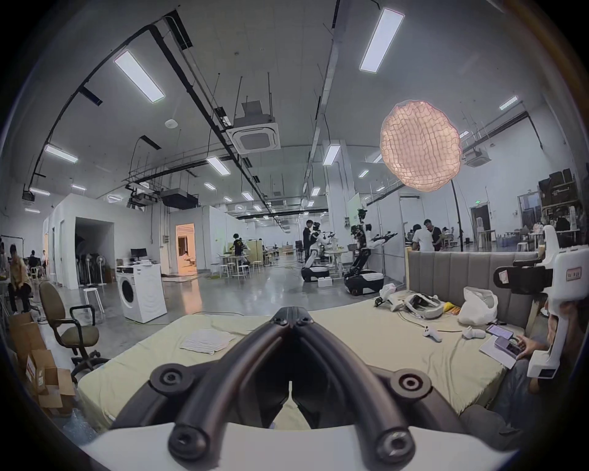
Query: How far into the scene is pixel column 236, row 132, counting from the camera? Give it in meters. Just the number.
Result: 2.92
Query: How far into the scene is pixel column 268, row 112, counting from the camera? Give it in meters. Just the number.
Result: 4.61
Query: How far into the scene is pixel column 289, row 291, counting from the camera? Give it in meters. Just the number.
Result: 3.65
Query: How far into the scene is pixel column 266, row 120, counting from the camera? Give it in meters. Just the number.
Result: 2.90
